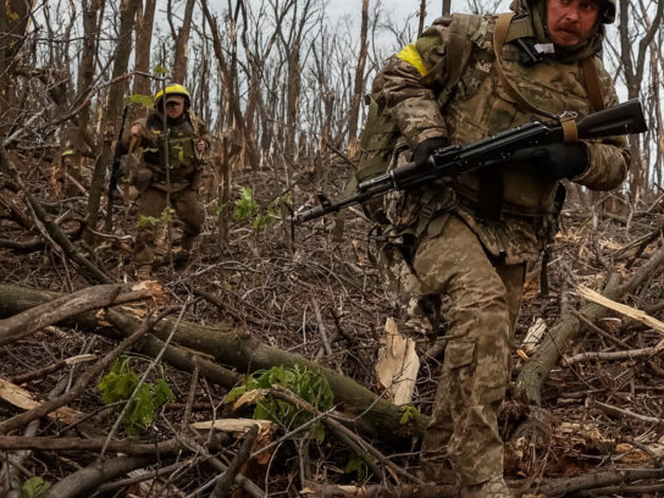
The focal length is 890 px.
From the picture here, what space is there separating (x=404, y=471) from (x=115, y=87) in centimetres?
523

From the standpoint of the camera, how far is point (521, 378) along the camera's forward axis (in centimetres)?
428

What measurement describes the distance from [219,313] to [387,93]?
1672 mm

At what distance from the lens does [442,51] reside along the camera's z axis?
365 cm

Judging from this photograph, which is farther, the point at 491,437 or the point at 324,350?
the point at 324,350

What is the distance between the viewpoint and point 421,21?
42.9ft

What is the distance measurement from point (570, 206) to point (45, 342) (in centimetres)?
744

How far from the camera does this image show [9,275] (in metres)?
4.93

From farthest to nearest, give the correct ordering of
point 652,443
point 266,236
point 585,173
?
1. point 266,236
2. point 652,443
3. point 585,173

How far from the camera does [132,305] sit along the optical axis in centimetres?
358

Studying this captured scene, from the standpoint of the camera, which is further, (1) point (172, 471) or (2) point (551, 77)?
(2) point (551, 77)

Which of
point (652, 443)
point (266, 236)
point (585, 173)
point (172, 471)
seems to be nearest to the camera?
point (172, 471)

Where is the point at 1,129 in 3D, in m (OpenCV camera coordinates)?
(-1.98, -0.72, 5.26)

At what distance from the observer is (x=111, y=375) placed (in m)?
2.88

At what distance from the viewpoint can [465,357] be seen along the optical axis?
10.8ft

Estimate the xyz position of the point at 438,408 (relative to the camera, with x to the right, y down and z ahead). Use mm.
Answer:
(408, 606, 3475)

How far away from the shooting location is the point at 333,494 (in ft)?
10.5

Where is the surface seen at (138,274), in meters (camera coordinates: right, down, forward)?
(-1.42, 0.18, 6.53)

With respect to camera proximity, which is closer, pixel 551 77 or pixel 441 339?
pixel 551 77

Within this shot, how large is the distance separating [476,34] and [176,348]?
69.1 inches

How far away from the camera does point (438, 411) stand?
3.47 m

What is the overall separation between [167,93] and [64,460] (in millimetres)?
6241

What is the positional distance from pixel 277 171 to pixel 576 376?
8.84m
